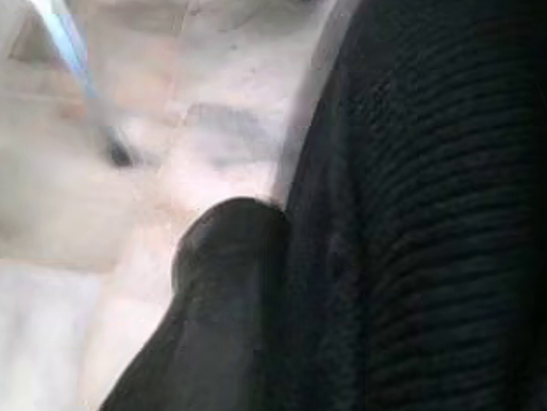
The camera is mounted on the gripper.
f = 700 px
Q1. Let me know the depth of point column 420, row 41. Give it in centimeters. Tell me briefly.
A1. Somewhere near 6.0 cm.

Q2. From the camera, how far is point column 117, row 249? Give it in centimeters. Tell me briefly.
A2. About 94.4 cm from the camera.

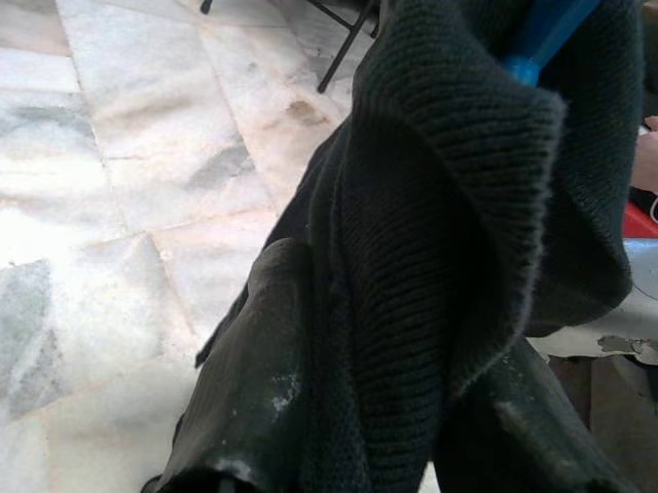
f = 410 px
Q3. Let me know the depth of point column 625, row 105. Give it in centimeters. Tell me briefly.
A3. Somewhere near 7.2 cm.

Q4. From the camera, how far is point column 52, row 235? Give it in centimeters. Tell me briefly.
A4. About 74.2 cm from the camera.

